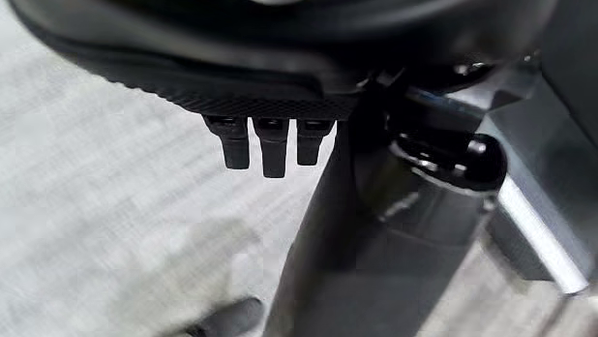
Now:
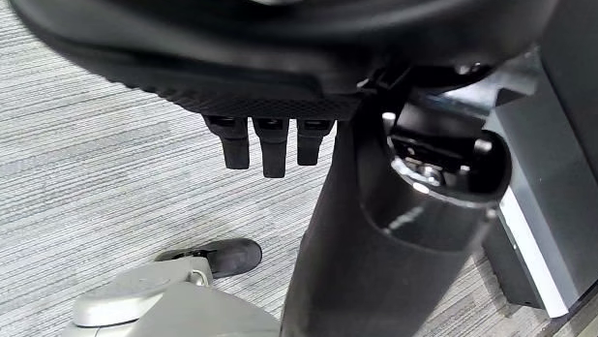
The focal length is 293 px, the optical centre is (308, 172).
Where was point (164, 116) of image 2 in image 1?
[126, 187]
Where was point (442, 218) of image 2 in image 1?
on the gripper
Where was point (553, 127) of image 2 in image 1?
[532, 98]
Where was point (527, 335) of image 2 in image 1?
[548, 306]
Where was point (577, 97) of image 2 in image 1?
[551, 60]
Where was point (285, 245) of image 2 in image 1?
hidden
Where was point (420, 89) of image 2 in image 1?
on the gripper
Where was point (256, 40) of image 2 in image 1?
on the gripper
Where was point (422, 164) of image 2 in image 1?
on the gripper
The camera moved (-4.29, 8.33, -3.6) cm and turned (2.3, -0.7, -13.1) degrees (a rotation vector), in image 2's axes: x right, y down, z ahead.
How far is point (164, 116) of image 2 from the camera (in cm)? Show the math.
Match in image 1: (126, 187)
Lens distortion: small
Without the rotation = (126, 187) rotated by (-2.3, 0.7, 13.1) degrees = (131, 158)
Disparity in y = 158 − 116 = 42 px
Pixels from centre = 158 − 172 = -14 px
Depth = (focal length × move down − pixels from centre × move ahead) ÷ disparity = (293 × 8.33 − (-14) × (-3.6)) ÷ 42 = (2440.69 − 50.4) ÷ 42 = 2390.29 ÷ 42 = 56.9 cm
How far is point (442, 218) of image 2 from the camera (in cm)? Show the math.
Match in image 1: it moves with the camera, so can't triangulate
Estimated depth ≈ 6.1 cm
